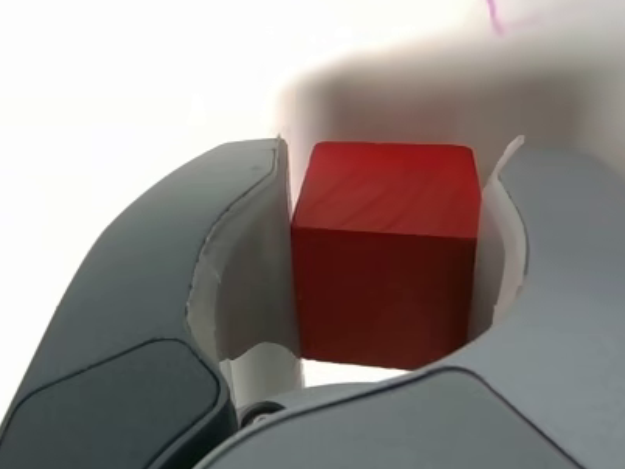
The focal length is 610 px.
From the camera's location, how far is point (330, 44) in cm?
15.5

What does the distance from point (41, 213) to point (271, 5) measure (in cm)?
11.4

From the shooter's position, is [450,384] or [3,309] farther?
[3,309]

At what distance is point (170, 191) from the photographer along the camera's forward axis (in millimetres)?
102

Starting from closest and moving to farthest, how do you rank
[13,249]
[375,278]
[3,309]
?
[375,278]
[13,249]
[3,309]

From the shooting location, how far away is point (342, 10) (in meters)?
0.149

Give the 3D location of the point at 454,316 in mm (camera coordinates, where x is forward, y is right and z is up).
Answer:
(124, 28, -16)

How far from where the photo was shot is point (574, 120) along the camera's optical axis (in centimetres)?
15.5

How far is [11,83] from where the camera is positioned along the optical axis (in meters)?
0.178

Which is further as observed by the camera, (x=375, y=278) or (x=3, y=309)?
(x=3, y=309)

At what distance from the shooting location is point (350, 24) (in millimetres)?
150

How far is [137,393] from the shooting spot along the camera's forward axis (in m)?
0.069

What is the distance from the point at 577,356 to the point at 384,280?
0.196 ft

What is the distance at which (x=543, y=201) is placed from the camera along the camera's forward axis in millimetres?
89

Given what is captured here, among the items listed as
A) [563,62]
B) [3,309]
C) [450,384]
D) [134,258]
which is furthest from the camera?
[3,309]

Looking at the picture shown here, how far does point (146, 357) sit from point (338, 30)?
10.7 centimetres

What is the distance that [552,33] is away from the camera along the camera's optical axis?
0.143 meters

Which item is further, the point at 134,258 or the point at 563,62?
the point at 563,62

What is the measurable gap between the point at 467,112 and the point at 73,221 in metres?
0.136

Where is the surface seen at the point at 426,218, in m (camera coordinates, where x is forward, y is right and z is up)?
(0.122, 0.023, 0.003)

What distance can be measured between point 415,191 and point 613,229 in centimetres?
5.2

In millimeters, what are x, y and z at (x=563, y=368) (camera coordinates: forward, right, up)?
(64, 26, -14)
